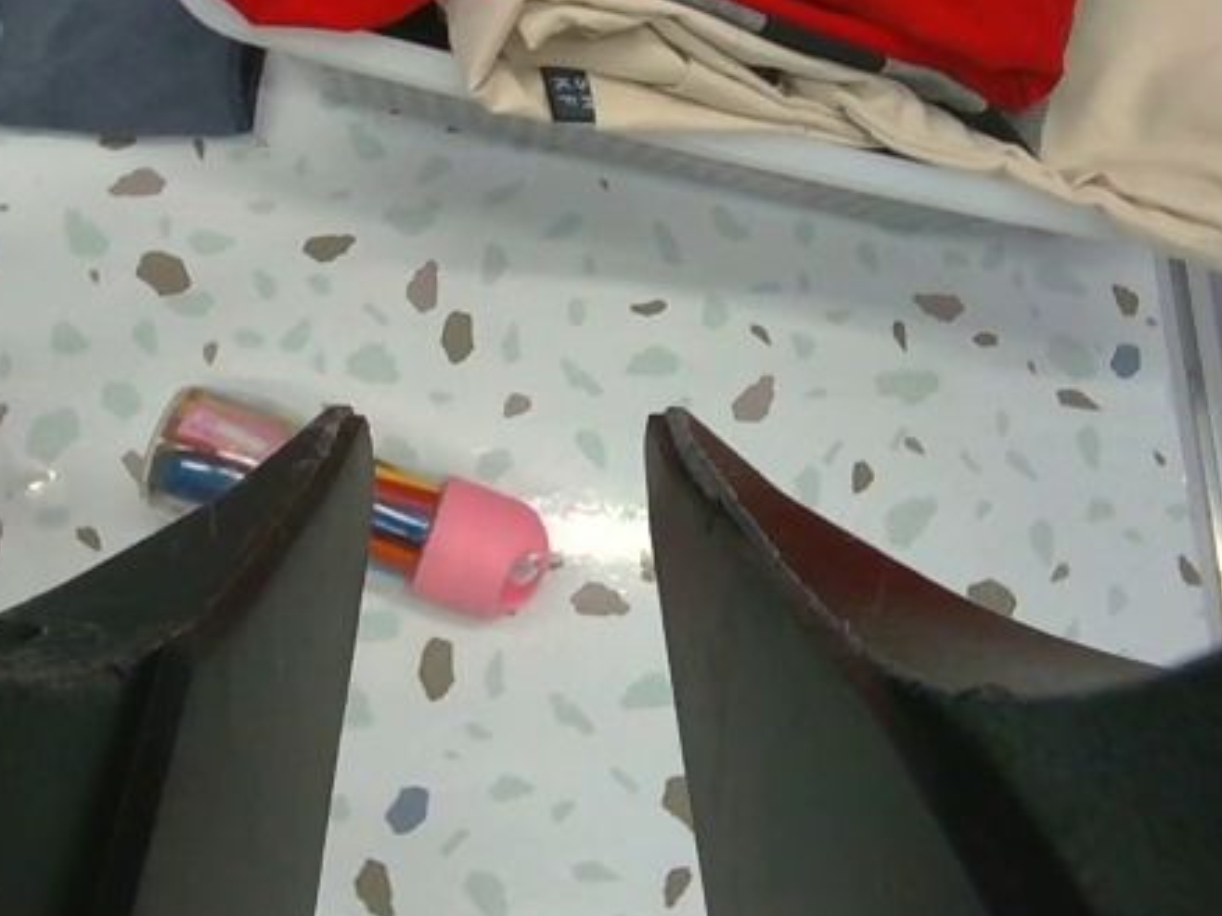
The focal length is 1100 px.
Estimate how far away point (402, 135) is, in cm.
43.7
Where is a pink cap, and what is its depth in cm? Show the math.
Pixel: (482, 561)
Edges: (464, 614), (506, 495)
Size in pixels = sqrt((506 - 464)**2 + (614 - 495)**2) = 126 px
Physical size ~ 4.0 cm
Distance from the camera = focal length * physical size / size in pixels = 1100 * 4.0 / 126 = 34.9 cm
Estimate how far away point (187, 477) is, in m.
0.344
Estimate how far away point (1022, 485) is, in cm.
42.0
